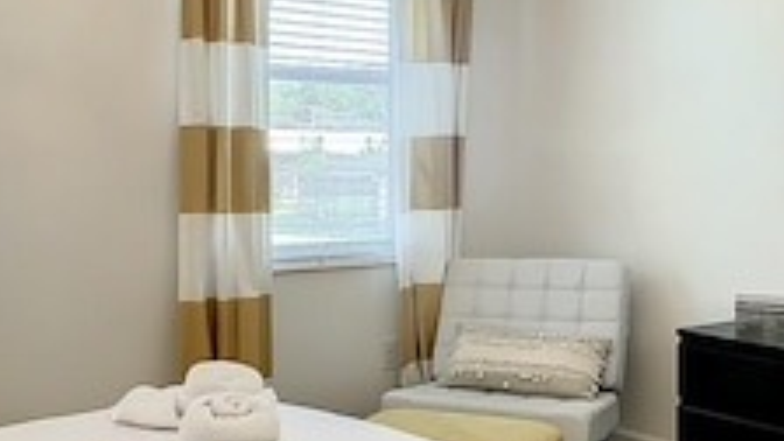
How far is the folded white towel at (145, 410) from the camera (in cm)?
252.5
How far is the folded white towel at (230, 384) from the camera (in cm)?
252.0
